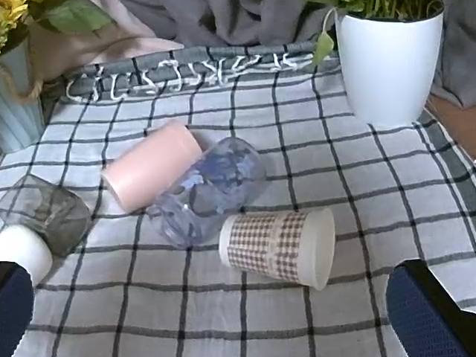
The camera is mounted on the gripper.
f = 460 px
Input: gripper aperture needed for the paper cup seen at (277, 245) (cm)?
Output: 6.1 cm
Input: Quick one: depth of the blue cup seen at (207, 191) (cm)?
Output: 44.2 cm
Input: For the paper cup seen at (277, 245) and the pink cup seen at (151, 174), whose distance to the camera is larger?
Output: The pink cup
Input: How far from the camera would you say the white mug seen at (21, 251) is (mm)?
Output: 420 mm
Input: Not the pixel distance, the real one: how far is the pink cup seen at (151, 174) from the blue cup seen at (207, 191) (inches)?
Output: 3.3 in
